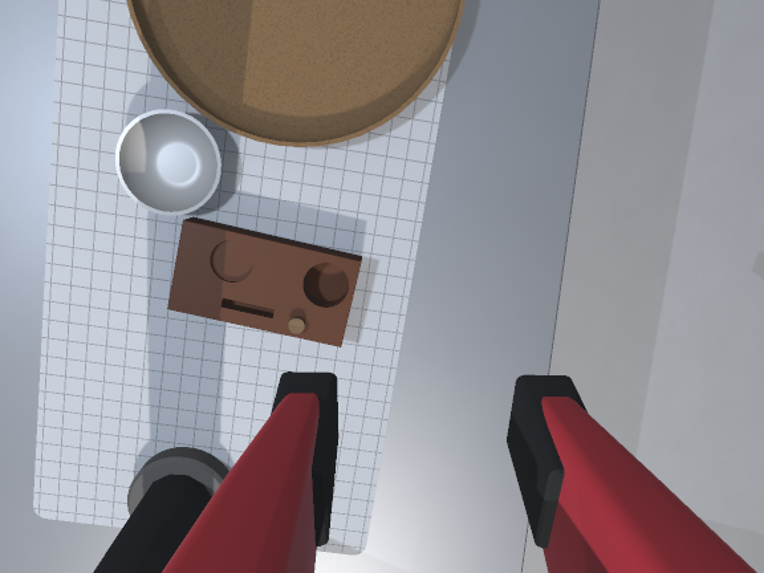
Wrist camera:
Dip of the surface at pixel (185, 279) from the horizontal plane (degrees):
0°
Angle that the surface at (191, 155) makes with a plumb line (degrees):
90°
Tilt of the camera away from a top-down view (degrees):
13°
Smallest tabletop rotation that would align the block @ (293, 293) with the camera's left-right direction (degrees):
14°
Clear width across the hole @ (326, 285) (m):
0.037m
